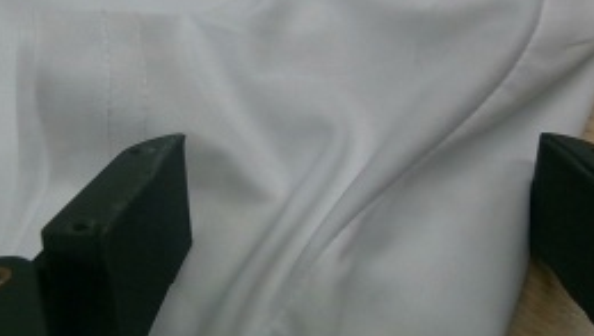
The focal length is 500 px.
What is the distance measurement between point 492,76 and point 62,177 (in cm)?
8.3

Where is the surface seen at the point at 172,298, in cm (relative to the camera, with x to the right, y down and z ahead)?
(-2.1, 2.2, 8.7)

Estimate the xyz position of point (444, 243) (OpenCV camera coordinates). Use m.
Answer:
(0.025, 0.013, 0.084)

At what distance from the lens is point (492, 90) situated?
90mm

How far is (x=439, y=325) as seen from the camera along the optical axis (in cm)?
8.0

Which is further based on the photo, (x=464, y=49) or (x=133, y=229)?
(x=464, y=49)

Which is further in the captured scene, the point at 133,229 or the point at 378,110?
the point at 378,110

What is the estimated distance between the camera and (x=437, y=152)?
9.0cm

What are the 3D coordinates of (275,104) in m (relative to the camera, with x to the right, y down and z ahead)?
(-0.004, -0.013, 0.097)

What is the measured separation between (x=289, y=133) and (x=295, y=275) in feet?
0.088

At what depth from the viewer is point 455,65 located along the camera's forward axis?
9.3 cm

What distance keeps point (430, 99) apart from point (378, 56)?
15 mm

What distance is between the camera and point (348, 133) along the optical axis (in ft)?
0.305

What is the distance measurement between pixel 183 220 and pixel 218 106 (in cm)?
2.3

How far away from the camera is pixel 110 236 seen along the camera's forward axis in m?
0.064

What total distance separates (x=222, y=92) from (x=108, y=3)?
0.211 feet

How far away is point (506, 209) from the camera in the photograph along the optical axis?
0.087 meters

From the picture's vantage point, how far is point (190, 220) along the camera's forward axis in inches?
3.63

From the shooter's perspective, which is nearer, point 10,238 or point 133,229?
point 133,229

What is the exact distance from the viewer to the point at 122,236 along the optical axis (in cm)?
6.7
